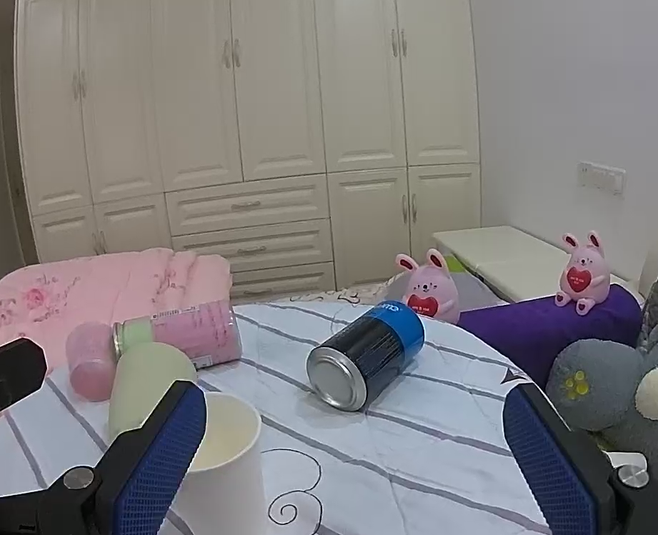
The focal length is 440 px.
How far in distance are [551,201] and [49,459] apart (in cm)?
170.7

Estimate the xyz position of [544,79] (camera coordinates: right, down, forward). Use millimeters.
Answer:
(815, -727, 1437)

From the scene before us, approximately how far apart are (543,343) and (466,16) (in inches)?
72.75

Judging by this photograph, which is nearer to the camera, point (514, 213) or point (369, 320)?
point (369, 320)

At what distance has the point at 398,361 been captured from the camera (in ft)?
1.294

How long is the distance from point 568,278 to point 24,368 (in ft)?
3.036

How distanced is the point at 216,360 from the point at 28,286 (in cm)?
120.7

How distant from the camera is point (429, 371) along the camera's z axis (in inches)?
16.42

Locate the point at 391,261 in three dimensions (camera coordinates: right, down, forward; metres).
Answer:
(0.315, -0.029, 2.234)

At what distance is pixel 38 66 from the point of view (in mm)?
1726

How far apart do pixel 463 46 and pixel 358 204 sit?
0.985 m

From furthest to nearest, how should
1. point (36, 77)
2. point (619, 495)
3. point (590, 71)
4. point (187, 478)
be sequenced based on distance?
point (36, 77) → point (590, 71) → point (187, 478) → point (619, 495)

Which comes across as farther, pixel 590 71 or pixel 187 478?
pixel 590 71

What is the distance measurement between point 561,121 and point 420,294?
1086 mm

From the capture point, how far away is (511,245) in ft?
5.281

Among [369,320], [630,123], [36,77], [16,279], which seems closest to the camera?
[369,320]

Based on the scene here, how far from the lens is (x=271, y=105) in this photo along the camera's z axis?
6.410 feet

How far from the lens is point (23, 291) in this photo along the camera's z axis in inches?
47.04

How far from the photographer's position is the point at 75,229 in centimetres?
199.2

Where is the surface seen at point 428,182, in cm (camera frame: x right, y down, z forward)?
(49.4, -42.7, 214.5)

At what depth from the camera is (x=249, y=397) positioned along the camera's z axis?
1.334 feet

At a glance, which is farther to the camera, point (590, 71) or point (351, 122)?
point (351, 122)

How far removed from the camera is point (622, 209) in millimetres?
1130
